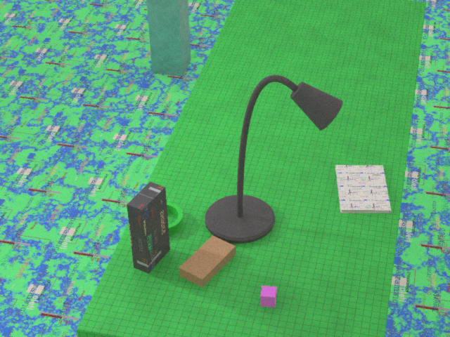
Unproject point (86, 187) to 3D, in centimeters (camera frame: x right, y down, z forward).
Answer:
(-55.8, 7.8, 359.6)

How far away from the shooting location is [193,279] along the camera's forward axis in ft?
6.216

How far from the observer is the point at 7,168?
3703 mm

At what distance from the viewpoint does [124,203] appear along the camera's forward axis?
3515 mm

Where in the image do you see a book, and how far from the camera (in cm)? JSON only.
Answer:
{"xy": [362, 189], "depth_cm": 212.6}

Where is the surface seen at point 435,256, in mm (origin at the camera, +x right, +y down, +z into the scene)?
(769, 322, 3247)

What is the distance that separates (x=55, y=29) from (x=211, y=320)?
3.122 metres

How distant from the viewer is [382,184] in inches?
84.23

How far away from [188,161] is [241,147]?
348 mm

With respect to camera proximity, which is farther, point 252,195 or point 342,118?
point 342,118

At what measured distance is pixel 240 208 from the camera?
2.024m

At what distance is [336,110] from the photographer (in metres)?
1.782

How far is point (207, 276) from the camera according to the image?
1.892 m

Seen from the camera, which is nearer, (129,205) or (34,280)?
(129,205)

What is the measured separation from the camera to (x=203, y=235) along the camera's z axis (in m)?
2.020

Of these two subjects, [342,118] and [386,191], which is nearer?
[386,191]

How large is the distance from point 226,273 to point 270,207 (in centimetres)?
22.4

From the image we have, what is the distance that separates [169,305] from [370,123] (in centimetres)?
81.6
